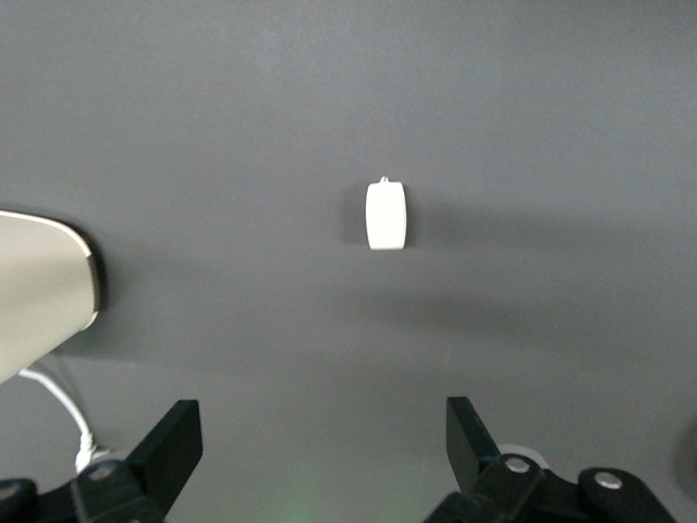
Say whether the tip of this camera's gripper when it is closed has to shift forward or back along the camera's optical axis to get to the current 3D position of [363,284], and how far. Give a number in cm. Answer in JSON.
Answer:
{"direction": "forward", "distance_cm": 29.2}

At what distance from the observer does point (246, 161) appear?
16.55 inches

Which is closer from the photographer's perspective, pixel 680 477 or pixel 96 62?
pixel 96 62

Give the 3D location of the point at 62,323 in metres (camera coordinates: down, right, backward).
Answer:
(0.058, -0.294, -0.425)

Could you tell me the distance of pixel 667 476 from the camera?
50.9 centimetres

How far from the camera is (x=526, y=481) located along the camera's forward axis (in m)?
0.099

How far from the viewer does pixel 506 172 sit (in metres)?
0.402

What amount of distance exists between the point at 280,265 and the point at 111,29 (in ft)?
0.890

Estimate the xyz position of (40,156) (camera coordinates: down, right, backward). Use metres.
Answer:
(-0.115, -0.325, -0.437)

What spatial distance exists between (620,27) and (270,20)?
0.985ft

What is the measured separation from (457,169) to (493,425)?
0.308m

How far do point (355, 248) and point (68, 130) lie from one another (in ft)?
1.038

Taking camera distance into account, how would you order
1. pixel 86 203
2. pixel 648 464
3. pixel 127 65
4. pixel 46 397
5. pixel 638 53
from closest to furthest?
pixel 638 53
pixel 127 65
pixel 86 203
pixel 648 464
pixel 46 397

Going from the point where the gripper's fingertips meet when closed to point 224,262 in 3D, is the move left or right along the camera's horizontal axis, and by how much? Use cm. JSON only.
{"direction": "left", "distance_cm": 12.8}

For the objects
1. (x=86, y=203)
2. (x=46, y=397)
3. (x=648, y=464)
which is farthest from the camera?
(x=46, y=397)

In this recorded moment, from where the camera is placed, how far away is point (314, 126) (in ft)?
1.322

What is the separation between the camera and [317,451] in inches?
21.38

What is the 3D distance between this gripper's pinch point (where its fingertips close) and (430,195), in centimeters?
29.8

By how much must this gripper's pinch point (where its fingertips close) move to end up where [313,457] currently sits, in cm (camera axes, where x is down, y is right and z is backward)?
(18.6, -4.0, -38.2)

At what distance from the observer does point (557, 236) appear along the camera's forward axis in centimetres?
41.9

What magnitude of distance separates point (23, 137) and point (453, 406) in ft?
1.655

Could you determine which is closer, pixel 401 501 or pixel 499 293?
pixel 499 293

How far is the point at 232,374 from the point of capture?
0.512m

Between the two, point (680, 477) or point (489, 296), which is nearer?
point (489, 296)

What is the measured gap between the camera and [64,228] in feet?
1.465

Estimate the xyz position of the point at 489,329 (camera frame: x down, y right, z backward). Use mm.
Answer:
(69, 151, -461)

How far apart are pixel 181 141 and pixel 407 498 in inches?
20.32
